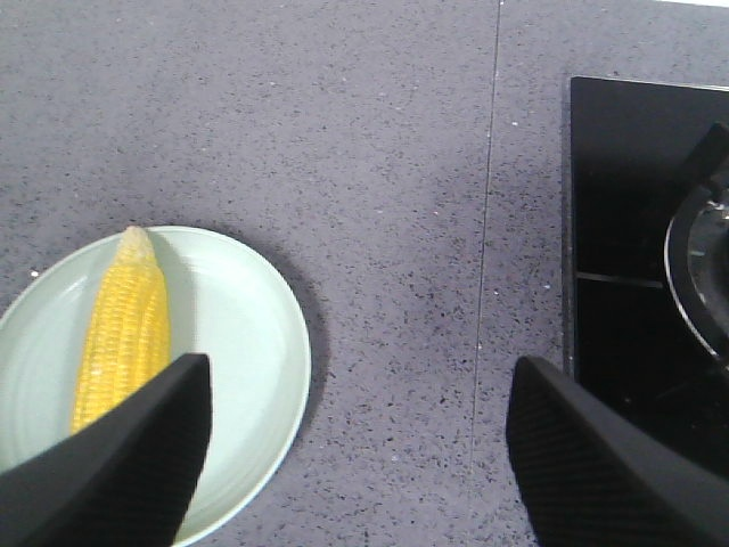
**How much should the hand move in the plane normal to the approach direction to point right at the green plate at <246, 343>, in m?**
To center the green plate at <246, 343> on the tool axis, the gripper moves 0.070 meters left and 0.111 meters down.

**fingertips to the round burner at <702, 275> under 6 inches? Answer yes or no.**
no

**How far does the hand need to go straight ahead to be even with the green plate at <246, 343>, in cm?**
21.2 centimeters ahead.

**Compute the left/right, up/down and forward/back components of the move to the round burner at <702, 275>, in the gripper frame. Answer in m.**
The gripper should go 0.222 meters right, 0.074 meters down and 0.232 meters forward.

